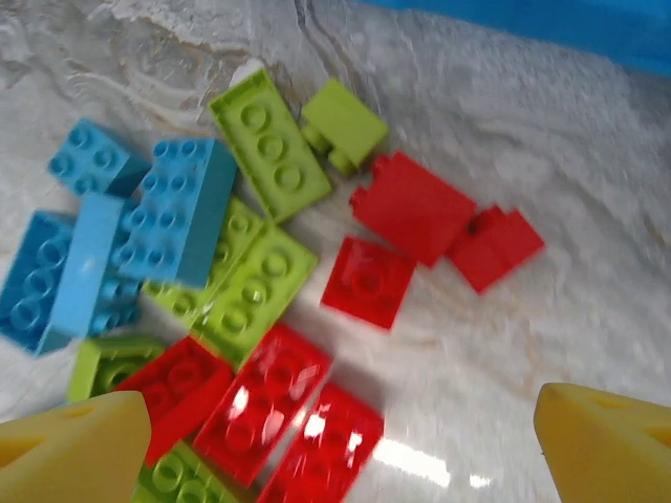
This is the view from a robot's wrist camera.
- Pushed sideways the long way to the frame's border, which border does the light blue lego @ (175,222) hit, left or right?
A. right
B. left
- A
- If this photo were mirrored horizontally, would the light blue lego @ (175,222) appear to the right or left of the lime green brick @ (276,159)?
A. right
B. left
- A
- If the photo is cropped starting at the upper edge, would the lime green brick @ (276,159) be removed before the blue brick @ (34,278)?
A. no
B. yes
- B
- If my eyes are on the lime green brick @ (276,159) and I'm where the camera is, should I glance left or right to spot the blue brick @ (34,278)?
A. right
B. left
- B
